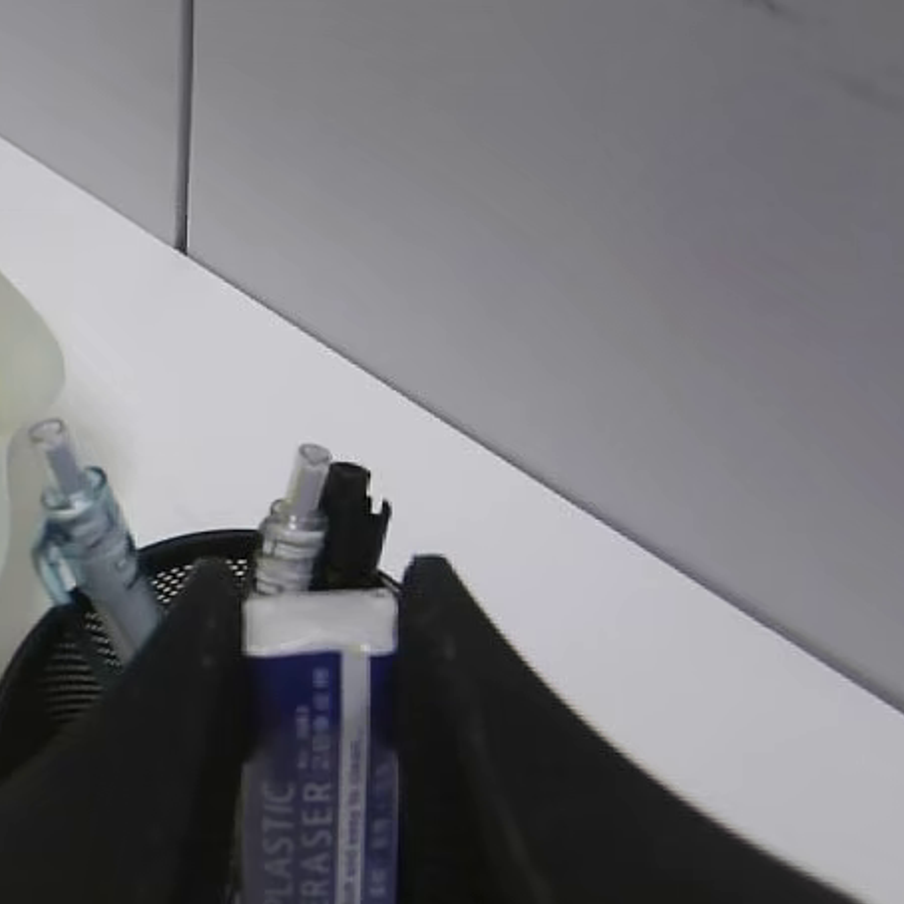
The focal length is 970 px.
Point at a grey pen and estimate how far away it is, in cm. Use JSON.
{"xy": [82, 548], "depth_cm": 14.4}
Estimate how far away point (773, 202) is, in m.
0.22
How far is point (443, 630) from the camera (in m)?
0.10
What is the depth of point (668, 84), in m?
0.22
